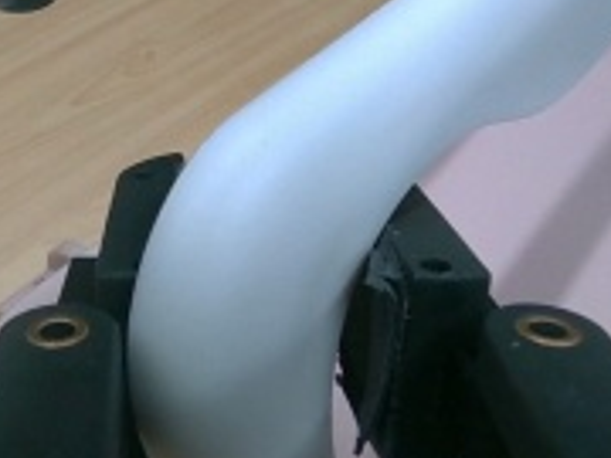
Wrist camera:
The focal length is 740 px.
[INFO] closer one (the handle @ (252, 323), the surface at (45, 117)): handle @ (252, 323)
[INFO] distance camera to the surface at (246, 432) (inches): 3.4
[INFO] spatial distance the surface at (246, 432) to the handle @ (252, 323) (inches): 0.6
[INFO] depth at the surface at (517, 391) (inches): 2.8
